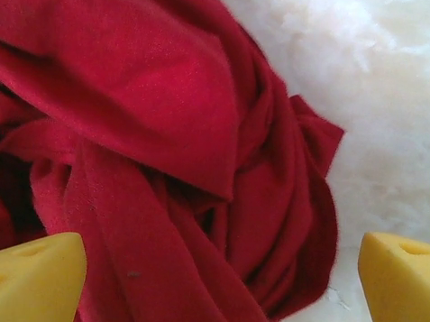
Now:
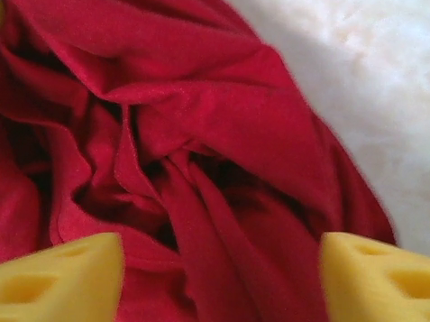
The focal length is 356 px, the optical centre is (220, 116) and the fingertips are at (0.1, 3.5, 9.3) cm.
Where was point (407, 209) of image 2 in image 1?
[350, 191]
